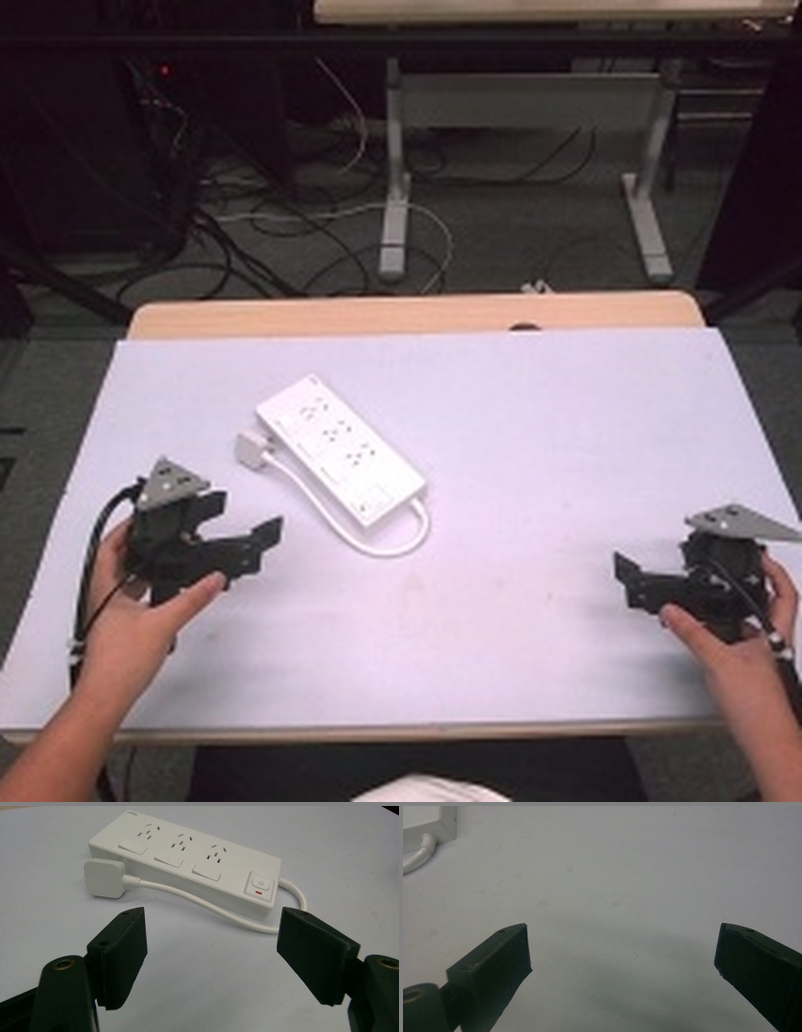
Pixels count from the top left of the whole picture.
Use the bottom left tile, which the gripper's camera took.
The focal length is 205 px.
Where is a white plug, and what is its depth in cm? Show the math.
Pixel: (103, 878)
Edge pixels: (85, 878), (122, 878)
Span in the image = 122 - 85 = 37 px
Actual span ≈ 3.6 cm
Distance from the camera = focal length · actual span / span in the image = 205 · 3.6 / 37 = 19.9 cm
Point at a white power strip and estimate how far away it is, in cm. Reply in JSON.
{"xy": [188, 860], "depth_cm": 22.6}
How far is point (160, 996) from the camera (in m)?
0.165
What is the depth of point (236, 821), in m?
0.334
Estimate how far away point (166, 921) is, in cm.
20.6
